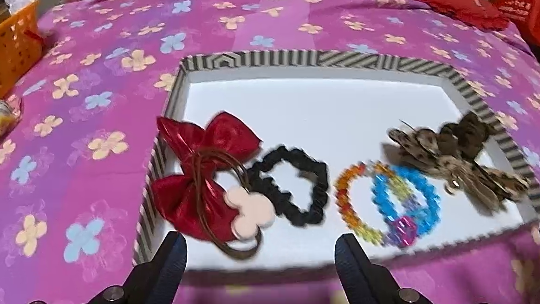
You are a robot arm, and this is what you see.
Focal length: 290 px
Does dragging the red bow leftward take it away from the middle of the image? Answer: yes
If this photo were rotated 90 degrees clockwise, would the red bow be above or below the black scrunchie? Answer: above
